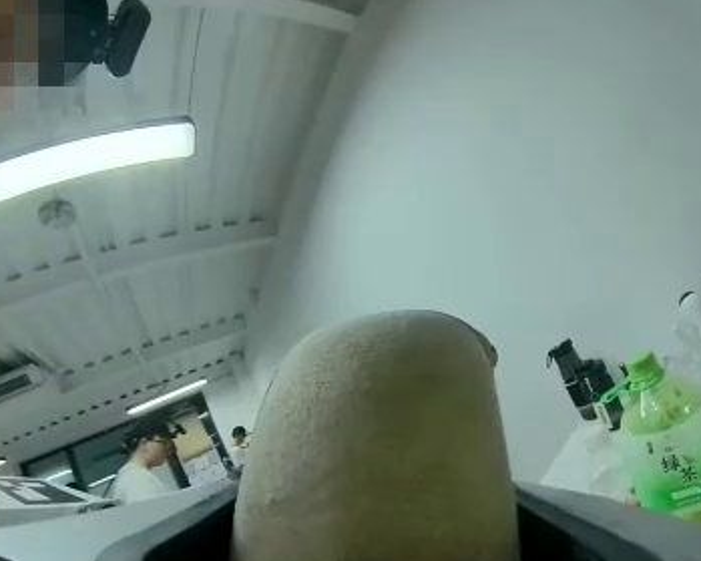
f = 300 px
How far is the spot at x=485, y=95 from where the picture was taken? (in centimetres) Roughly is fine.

The camera is 97 cm from the spot at x=485, y=95.

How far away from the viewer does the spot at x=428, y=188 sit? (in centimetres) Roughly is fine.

It's roughly 126 cm from the lens.

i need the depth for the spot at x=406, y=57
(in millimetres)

1190 mm, roughly.

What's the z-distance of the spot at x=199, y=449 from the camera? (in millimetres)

Somewhere near 4299 mm.

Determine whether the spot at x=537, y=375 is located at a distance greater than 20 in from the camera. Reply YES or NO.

YES

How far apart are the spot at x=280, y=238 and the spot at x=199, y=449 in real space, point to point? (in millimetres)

Just about 4058 mm.

